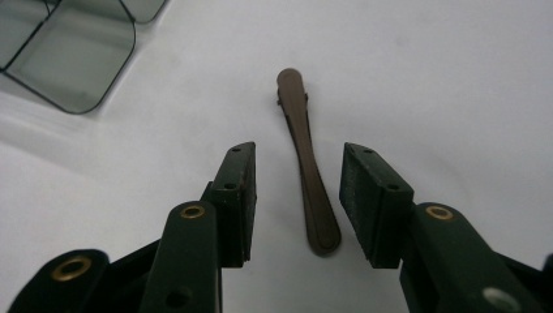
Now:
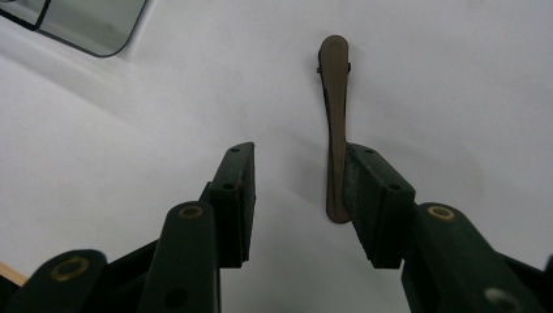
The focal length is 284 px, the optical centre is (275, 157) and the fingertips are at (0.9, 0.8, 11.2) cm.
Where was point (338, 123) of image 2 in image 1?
[305, 143]
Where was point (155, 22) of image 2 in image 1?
[127, 86]
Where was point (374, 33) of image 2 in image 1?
[325, 70]
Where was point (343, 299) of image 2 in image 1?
out of view
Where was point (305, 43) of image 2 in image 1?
[264, 86]
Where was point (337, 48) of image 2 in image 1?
[291, 79]
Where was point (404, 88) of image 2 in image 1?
[362, 109]
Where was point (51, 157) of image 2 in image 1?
out of view
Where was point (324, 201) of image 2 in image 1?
[304, 229]
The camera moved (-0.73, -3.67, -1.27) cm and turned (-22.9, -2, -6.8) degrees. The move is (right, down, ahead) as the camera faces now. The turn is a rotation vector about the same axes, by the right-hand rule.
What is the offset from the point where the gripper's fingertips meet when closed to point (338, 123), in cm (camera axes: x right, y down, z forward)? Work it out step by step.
In image 1: (305, 143)
Lens distortion: small
Corrected for the turn = (305, 143) rotated by (22.9, 2, 6.8) degrees = (328, 25)
Shift in y = 25 − 123 = -98 px
Pixels from centre = 25 − 157 = -132 px
Depth = (focal length × move down − pixels from centre × move ahead) / shift = (284 × (-3.67) − (-132) × (-1.27)) / (-98) = (-1042.28 − 167.64) / (-98) = -1209.92 / (-98) = 12.3 cm
Right of the camera = (x − centre x) × depth / focal length = (338 − 275) × 12.3 / 284 = 2.7 cm
Down from the camera = (y − centre y) × depth / focal length = (123 − 157) × 12.3 / 284 = -1.5 cm
From the fingertips = (right, down, depth) − fingertips = (2.7, -1.5, 12.3) − (0.9, 0.8, 11.2) = (1.8, -2.3, 1.1) cm
Between the fingers? no
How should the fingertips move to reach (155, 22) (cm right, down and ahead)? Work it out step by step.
In image 1: (127, 86)
Lens distortion: small
Corrected for the turn = (127, 86) rotated by (22.9, 2, 6.8) degrees = (127, -75)
Shift in y = -75 − 22 = -97 px
Pixels from centre = -75 − 157 = -232 px
Depth = (focal length × move down − pixels from centre × move ahead) / shift = (284 × (-3.67) − (-232) × (-1.27)) / (-97) = (-1042.28 − 294.64) / (-97) = -1336.92 / (-97) = 13.8 cm
Right of the camera = (x − centre x) × depth / focal length = (155 − 275) × 13.8 / 284 = -5.8 cm
Down from the camera = (y − centre y) × depth / focal length = (22 − 157) × 13.8 / 284 = -6.6 cm
From the fingertips = (right, down, depth) − fingertips = (-5.8, -6.6, 13.8) − (0.9, 0.8, 11.2) = (-6.7, -7.4, 2.6) cm
Between the fingers? no
